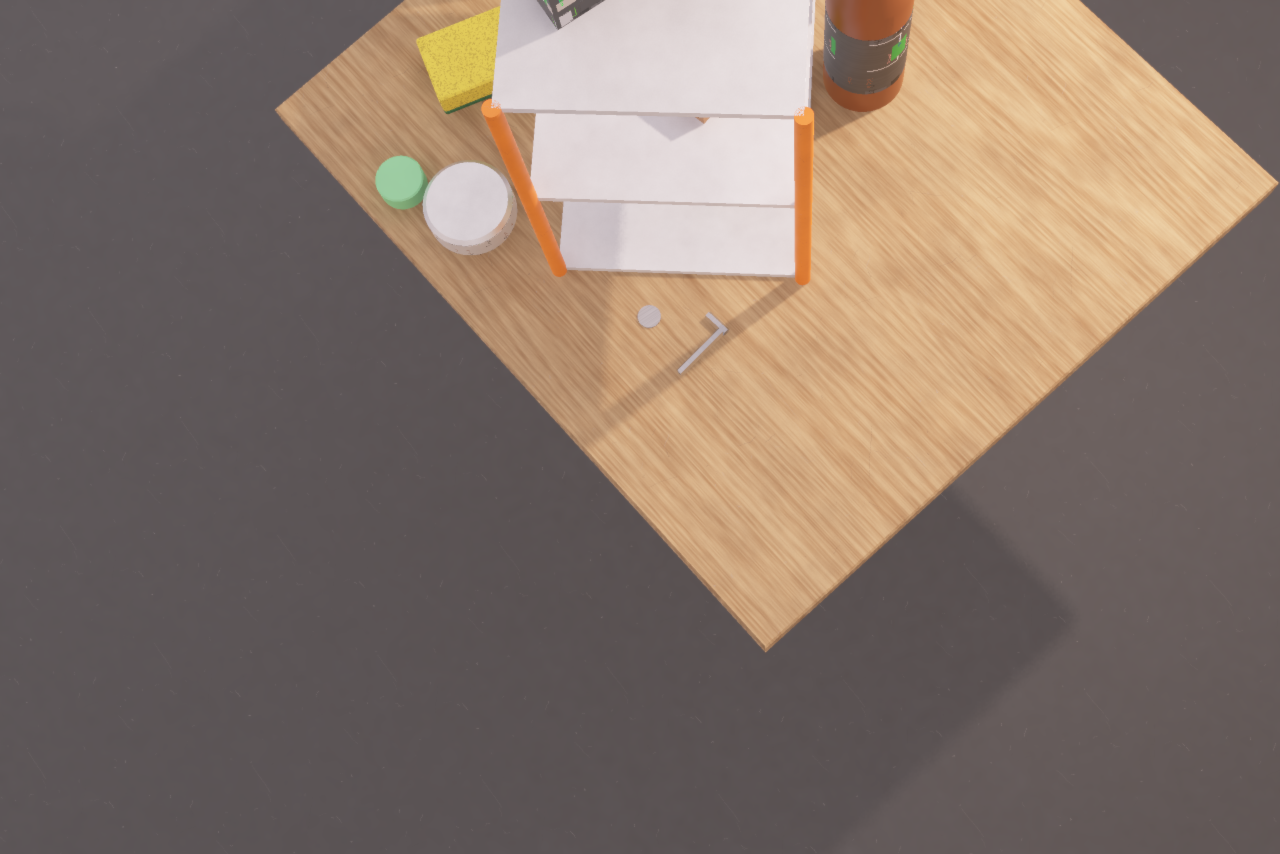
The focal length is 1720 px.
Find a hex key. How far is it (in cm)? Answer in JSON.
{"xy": [706, 343], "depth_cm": 157.1}
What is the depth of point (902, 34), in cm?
148.8
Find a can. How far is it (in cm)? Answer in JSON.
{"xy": [470, 207], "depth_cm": 159.3}
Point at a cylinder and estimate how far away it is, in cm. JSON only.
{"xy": [401, 182], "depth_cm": 161.7}
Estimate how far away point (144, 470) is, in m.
2.378
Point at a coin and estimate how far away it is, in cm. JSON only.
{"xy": [649, 316], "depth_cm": 158.8}
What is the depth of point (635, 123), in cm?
143.2
